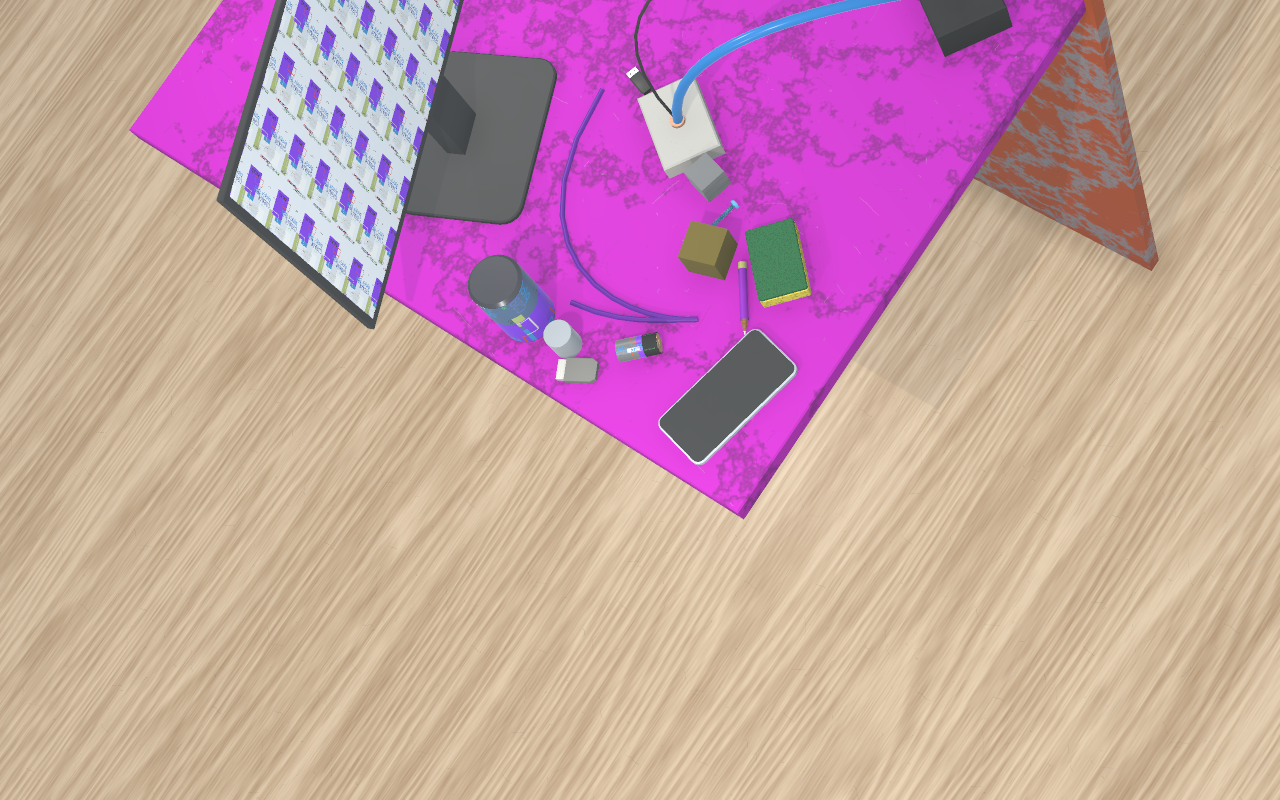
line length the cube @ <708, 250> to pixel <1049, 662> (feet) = 3.2
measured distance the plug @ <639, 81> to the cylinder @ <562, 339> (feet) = 1.1
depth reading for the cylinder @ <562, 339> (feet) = 8.3
